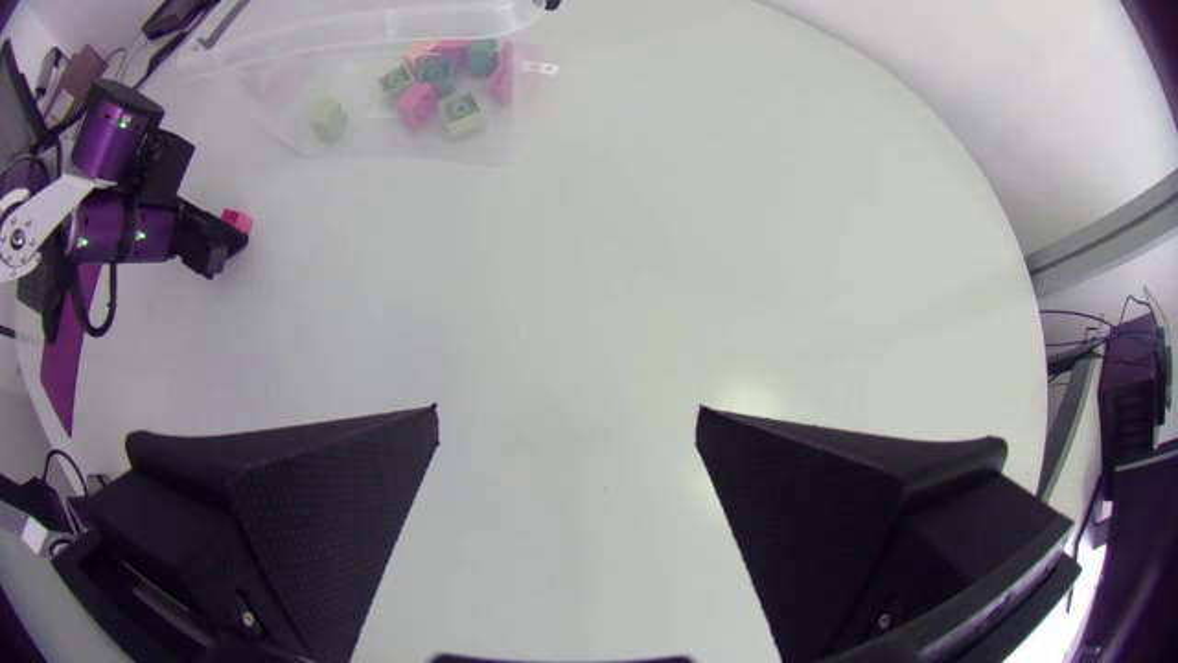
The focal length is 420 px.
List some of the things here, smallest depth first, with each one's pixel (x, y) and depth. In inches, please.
- teal block: [483, 54], 7.9 in
- teal block: [438, 72], 8.6 in
- clear plastic container: [453, 80], 8.9 in
- teal block: [394, 83], 8.9 in
- light green block: [462, 116], 10.6 in
- light green block: [328, 118], 10.7 in

